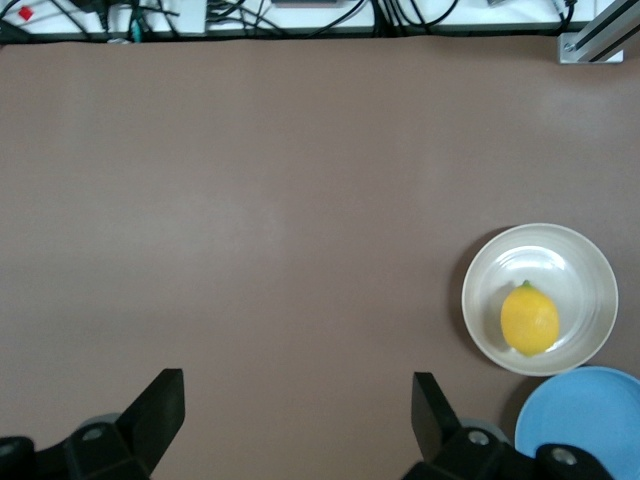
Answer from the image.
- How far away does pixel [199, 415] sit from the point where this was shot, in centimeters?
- 54.6 centimeters
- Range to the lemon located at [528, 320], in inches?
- 18.3 inches
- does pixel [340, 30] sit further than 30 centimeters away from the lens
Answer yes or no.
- yes
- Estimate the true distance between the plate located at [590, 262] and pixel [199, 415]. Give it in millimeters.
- 570 millimeters
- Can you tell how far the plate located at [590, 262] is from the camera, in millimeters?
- 502 millimeters
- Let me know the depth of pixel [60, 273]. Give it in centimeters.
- 55.8 centimeters
